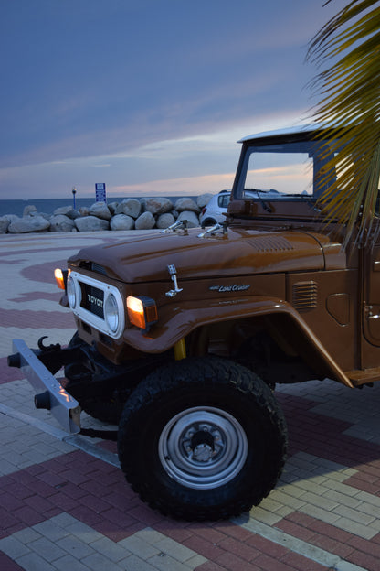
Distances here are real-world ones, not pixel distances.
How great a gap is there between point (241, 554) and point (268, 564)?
6.1 inches

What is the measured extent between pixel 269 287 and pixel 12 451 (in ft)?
7.52

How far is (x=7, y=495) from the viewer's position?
356 cm

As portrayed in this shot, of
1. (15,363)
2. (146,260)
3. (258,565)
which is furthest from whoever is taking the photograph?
(15,363)

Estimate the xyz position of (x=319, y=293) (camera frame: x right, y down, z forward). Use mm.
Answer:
(812, 49, 3568)

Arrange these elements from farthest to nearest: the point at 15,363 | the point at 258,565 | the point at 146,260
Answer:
the point at 15,363 → the point at 146,260 → the point at 258,565

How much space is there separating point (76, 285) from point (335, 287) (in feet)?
5.90

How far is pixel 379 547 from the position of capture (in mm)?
2916

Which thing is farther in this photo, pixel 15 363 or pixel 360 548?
pixel 15 363

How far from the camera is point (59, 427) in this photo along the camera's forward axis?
4598mm

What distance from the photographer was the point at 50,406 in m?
3.27

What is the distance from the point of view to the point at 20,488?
144 inches

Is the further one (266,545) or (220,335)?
(220,335)

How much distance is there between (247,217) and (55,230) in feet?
89.0

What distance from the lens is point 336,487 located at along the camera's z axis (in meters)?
3.56

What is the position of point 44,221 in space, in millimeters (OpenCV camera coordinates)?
(-7702, -3356, 30016)

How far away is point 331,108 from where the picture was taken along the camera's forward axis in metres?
3.05

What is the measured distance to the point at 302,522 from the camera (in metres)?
3.17

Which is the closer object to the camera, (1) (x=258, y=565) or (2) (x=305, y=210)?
(1) (x=258, y=565)

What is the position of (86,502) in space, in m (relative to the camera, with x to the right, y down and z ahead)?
(-0.63, 1.32, 3.45)

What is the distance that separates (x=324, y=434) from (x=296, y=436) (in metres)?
0.23

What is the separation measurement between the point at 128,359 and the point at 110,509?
0.89 meters

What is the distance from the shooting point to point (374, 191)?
10.8ft
